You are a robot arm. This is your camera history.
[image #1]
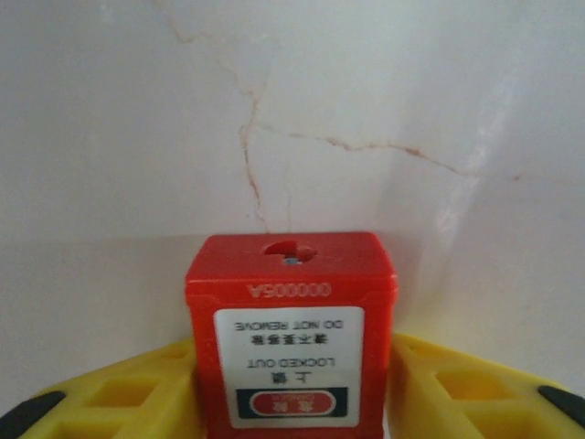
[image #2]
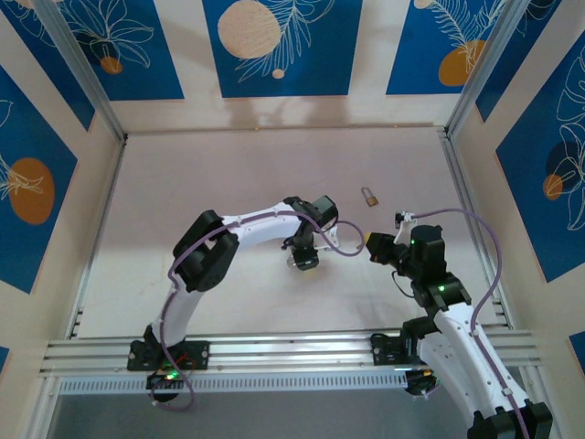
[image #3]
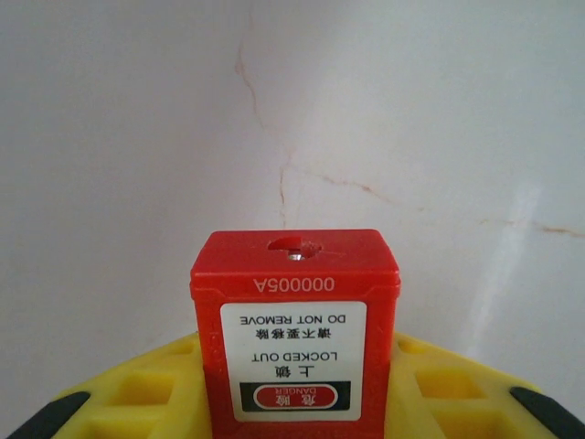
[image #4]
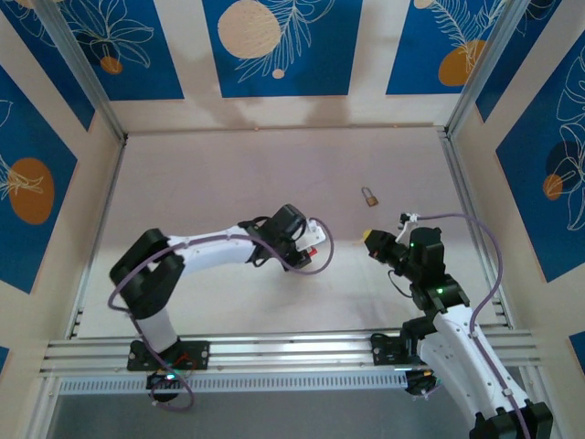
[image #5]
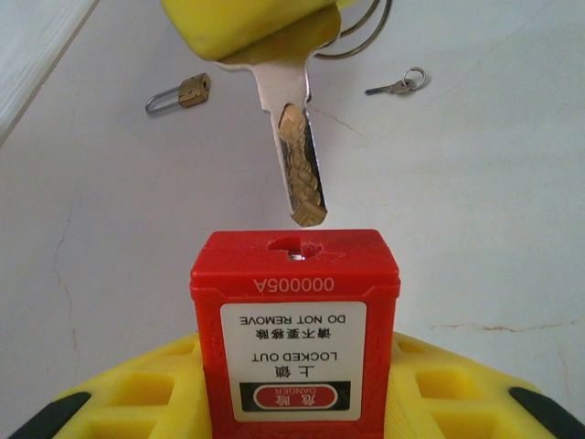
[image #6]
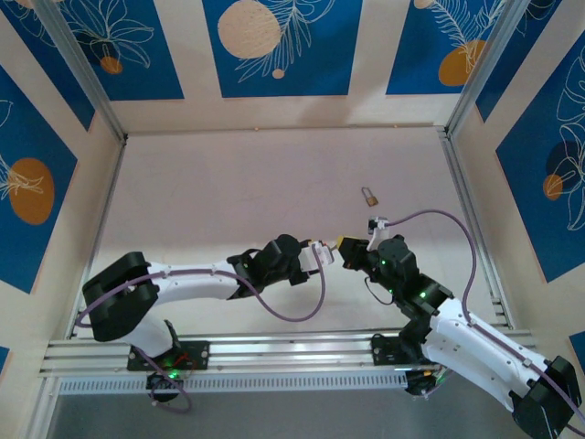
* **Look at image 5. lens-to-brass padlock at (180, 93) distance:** 33.7cm
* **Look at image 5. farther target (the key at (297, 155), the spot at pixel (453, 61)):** the spot at pixel (453, 61)
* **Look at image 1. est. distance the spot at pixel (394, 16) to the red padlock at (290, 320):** 5.9cm
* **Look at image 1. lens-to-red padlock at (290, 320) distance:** 6.6cm
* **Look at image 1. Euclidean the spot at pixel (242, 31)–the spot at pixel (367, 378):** 7.1cm
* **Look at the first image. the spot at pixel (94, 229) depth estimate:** 8.2cm
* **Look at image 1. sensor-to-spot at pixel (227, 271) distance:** 6.6cm
